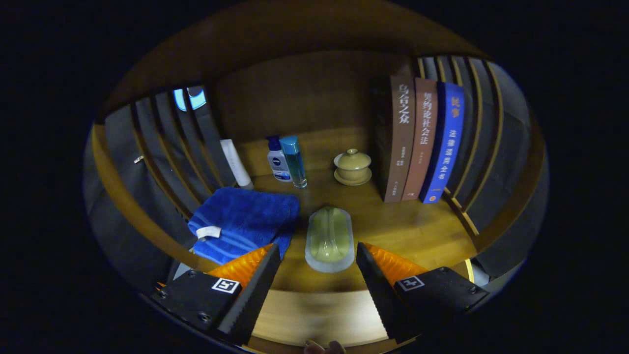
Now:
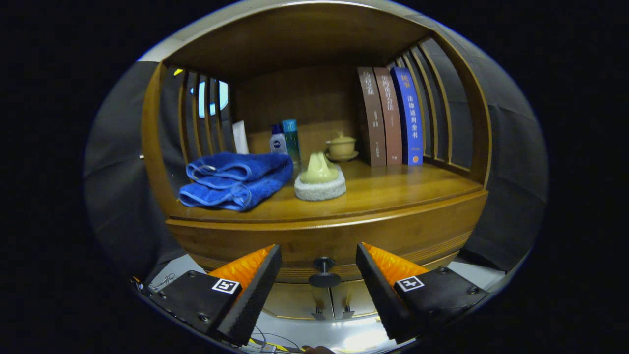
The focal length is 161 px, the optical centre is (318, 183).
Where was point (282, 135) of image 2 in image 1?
[281, 153]
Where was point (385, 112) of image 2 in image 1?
[416, 146]
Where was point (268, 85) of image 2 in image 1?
[255, 79]
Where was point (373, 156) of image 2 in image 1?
[388, 193]
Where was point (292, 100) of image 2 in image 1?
[290, 100]
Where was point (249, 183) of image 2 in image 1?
hidden
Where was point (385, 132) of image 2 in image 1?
[409, 170]
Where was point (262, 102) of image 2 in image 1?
[251, 102]
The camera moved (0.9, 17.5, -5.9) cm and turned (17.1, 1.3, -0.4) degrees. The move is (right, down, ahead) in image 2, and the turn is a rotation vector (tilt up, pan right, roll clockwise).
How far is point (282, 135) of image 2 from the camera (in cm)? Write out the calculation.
Same point in image 1: (281, 153)
Lens distortion: too large to triangulate
Depth by eye ~ 41.5 cm
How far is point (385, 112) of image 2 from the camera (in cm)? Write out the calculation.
Same point in image 1: (416, 146)
Lens distortion: too large to triangulate
Depth by eye ~ 29.0 cm
